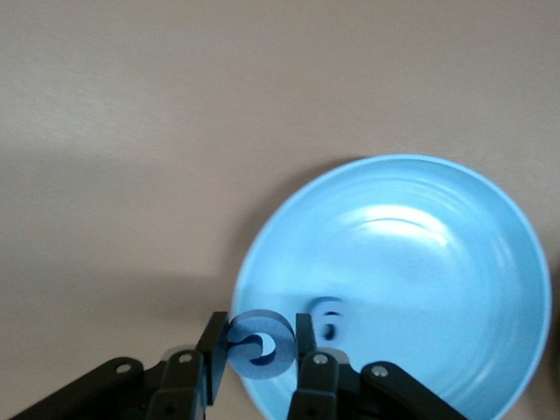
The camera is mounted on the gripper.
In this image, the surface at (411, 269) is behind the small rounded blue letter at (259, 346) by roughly 6.0cm.
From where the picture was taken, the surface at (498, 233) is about 19.2cm away.
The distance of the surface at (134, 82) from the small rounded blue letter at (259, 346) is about 15.3cm.
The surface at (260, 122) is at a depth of 19.1cm.
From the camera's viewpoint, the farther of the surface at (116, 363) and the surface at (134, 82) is the surface at (134, 82).
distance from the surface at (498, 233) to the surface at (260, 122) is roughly 15.0cm
